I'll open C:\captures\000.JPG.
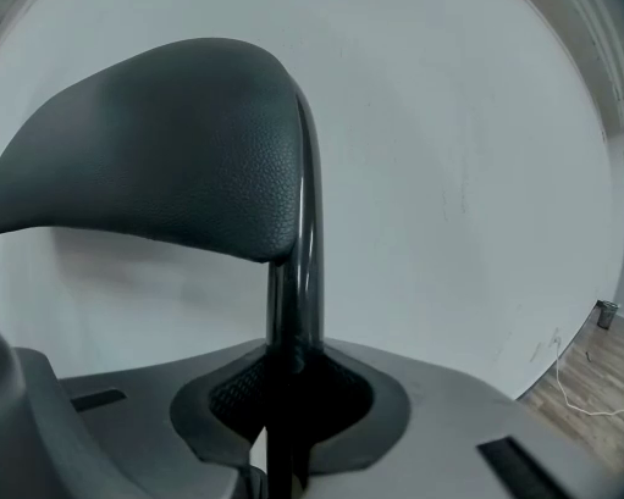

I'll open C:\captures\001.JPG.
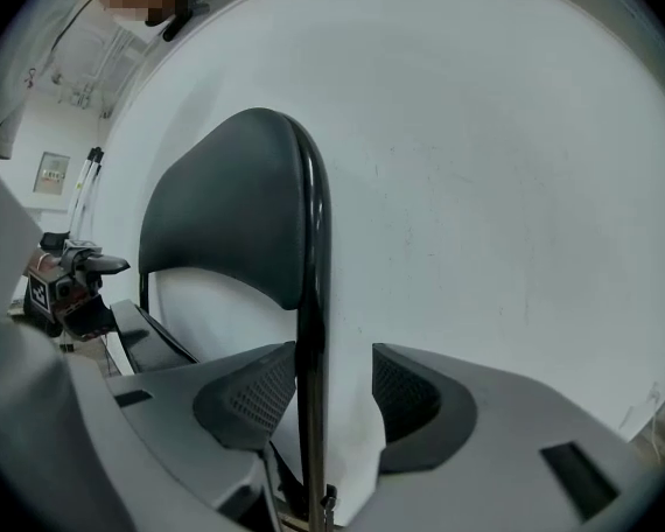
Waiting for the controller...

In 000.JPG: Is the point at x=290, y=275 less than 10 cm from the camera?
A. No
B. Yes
B. Yes
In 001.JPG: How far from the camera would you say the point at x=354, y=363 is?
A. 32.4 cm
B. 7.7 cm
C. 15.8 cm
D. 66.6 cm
C. 15.8 cm
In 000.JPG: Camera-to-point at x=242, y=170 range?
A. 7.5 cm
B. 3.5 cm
A. 7.5 cm
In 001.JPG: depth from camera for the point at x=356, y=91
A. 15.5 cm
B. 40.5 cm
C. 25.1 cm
A. 15.5 cm
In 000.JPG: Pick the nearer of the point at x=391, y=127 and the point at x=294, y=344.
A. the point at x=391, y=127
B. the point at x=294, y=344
B. the point at x=294, y=344
